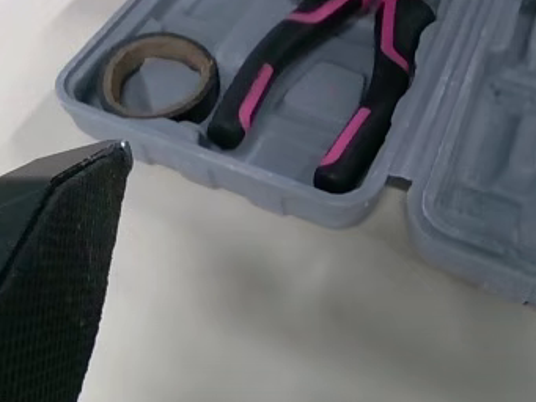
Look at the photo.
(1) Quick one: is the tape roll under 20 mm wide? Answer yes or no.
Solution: No.
